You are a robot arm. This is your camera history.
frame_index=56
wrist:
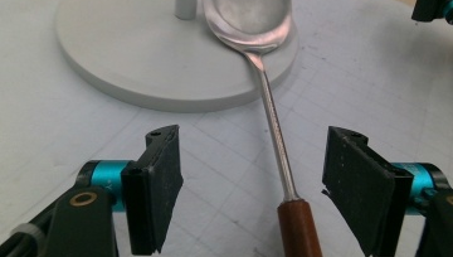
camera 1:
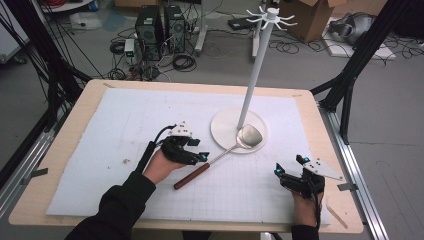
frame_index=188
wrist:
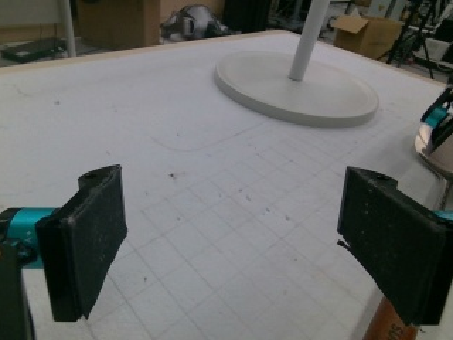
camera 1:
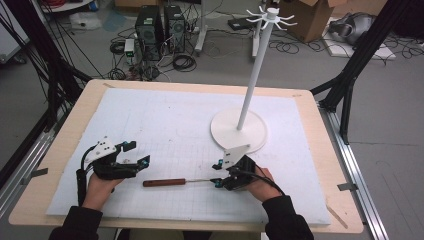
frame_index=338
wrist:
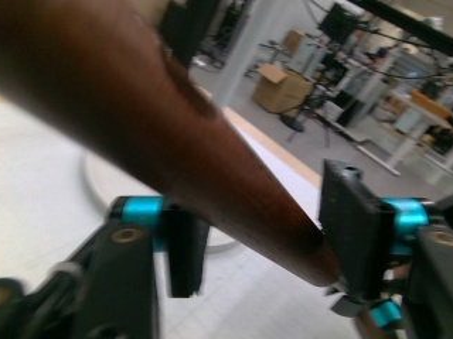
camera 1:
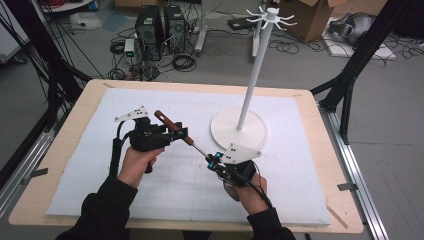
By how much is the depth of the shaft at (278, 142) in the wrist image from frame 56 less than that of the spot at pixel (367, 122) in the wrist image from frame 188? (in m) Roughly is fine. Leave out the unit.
0.18
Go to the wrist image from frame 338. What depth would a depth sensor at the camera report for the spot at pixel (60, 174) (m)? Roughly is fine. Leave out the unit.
0.30
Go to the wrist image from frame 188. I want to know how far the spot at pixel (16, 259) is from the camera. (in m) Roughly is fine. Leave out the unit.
0.06
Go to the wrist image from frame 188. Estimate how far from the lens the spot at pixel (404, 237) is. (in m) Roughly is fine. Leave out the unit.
0.08
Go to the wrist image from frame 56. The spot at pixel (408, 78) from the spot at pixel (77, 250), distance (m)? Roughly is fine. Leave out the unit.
0.30
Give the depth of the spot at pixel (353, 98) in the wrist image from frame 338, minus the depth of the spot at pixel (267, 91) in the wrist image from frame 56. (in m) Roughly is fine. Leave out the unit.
3.19
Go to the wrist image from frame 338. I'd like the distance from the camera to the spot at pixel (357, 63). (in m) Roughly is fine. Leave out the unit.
3.46
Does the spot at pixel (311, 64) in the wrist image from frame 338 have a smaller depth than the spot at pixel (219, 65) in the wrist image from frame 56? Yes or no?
No
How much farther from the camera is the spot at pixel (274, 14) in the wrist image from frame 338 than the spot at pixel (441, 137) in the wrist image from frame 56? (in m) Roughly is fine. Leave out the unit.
0.05
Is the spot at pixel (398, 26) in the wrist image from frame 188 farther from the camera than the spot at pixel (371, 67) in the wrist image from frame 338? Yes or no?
No
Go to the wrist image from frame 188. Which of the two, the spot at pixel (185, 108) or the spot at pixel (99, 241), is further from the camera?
spot at pixel (185, 108)
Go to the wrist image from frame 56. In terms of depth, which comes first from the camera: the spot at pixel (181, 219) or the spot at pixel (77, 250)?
spot at pixel (77, 250)
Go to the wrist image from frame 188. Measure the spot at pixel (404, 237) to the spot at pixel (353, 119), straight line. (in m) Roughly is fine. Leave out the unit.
0.29
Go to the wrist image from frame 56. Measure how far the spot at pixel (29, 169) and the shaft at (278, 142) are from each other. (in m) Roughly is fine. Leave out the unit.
0.15
